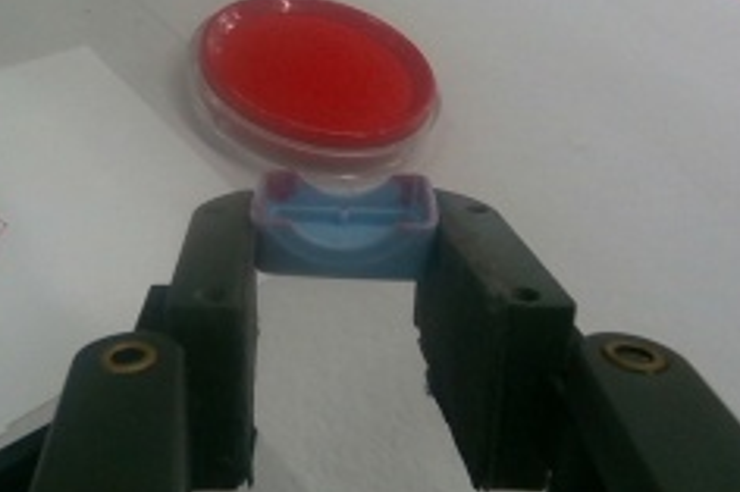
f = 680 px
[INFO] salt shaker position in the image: Not in view
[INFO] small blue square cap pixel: [343, 224]
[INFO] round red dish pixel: [315, 73]
